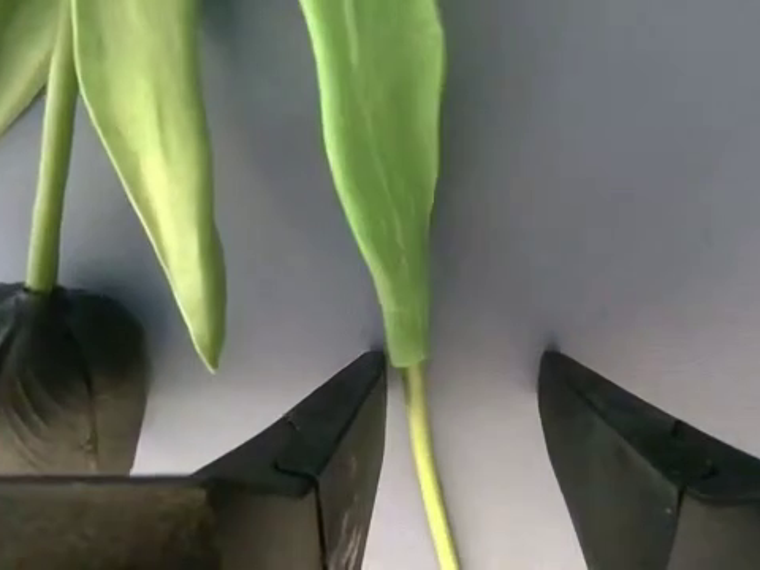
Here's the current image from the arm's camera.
Operator: What about the thin green stem at (425, 459), within 5 cm of the jaw tips?
Robot: Yes
